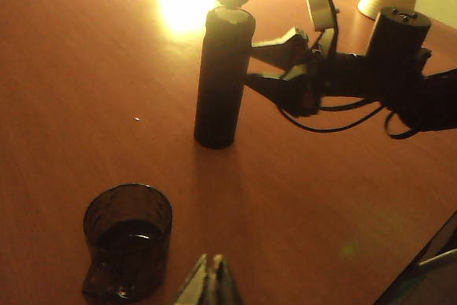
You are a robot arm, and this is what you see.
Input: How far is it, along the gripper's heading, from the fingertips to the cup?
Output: 22.0 cm
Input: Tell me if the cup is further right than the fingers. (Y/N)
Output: N
